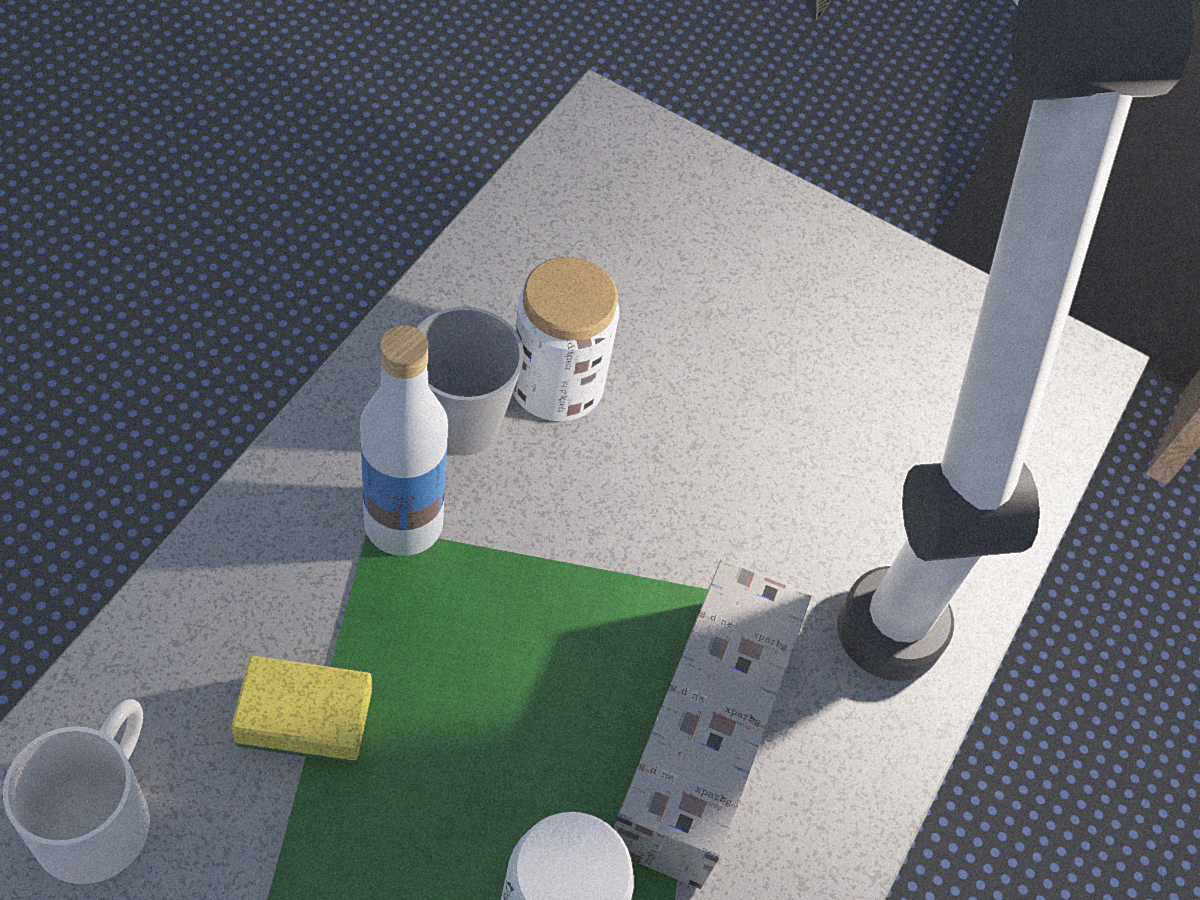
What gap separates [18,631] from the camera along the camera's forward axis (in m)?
1.846

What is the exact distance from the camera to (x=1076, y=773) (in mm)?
1906

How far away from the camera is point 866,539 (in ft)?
3.898

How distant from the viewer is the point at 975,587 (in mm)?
1176

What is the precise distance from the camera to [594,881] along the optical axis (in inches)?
36.30

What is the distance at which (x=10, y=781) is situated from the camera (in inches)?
36.61

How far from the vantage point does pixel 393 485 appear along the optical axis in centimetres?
104.3

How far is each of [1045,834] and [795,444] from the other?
34.81 inches

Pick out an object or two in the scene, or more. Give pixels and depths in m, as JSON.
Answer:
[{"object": "jar", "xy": [565, 337], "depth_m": 1.116}, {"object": "bottle", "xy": [403, 449], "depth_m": 1.009}]

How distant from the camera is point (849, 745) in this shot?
109.4 cm

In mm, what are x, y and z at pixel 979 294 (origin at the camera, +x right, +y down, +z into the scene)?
(339, -139, 1336)

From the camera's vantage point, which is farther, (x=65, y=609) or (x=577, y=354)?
(x=65, y=609)

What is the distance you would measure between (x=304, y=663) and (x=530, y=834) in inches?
8.50

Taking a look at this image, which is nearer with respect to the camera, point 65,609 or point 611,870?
point 611,870

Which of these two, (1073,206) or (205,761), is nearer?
(1073,206)

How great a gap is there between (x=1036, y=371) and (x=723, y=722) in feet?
1.033

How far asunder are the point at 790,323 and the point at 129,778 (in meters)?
0.662

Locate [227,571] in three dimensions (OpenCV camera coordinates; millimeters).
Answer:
(-276, 90, 1111)
